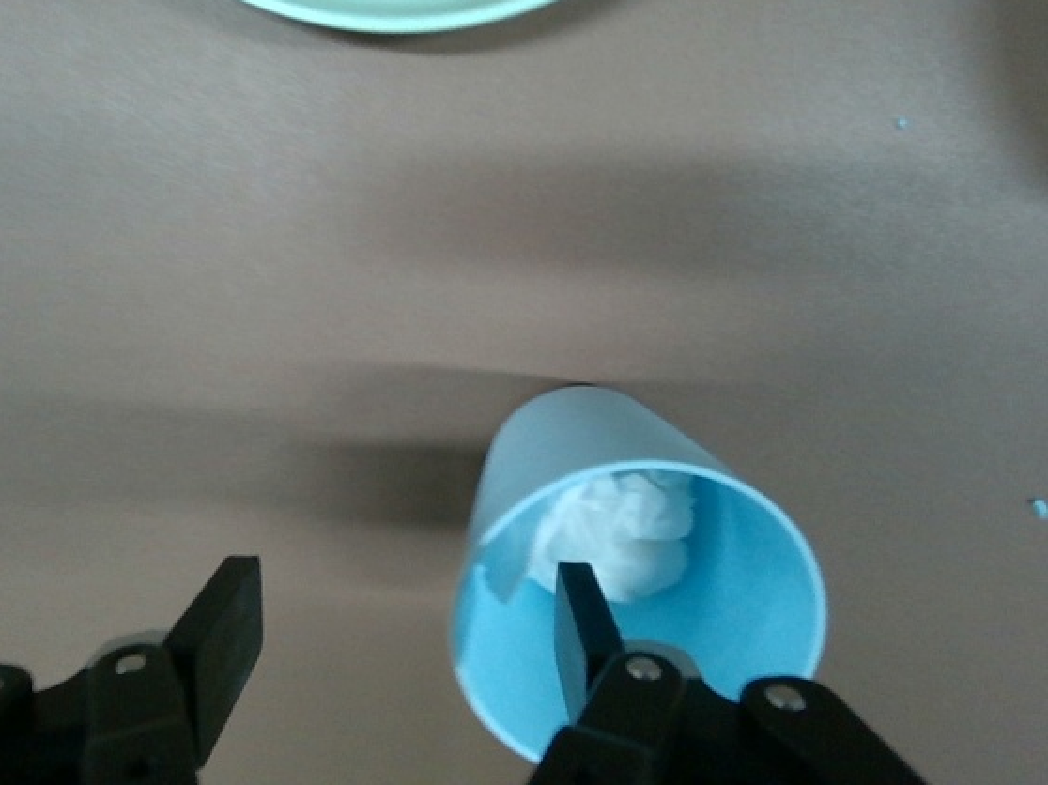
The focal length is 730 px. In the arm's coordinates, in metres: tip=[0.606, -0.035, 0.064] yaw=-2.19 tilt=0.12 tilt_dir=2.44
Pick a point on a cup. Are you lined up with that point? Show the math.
Cup: pixel (744, 611)
Going straight down, the gripper lands at: (422, 491)
Offset right in the picture: about 0.080 m
Offset up in the picture: about -0.005 m
Picture right, in the arm's axes = (cos(yaw), sin(yaw)) = (cos(-2.19), sin(-2.19)) = (-0.580, -0.814)
Picture up, in the arm's axes = (-sin(yaw), cos(yaw)) = (0.814, -0.580)
Move = offset right * picture right + offset up * picture up = 0.080 * (-0.580, -0.814) + (-0.005) * (0.814, -0.580) = (-0.050, -0.062) m
Goal = tip + move = (0.606, -0.035) + (-0.050, -0.062) = (0.556, -0.097) m
Length of the move = sqrt((-0.050)^2 + (-0.062)^2) = 0.080 m
Lined up (within 0.02 m)? 0.080 >= 0.02, so no
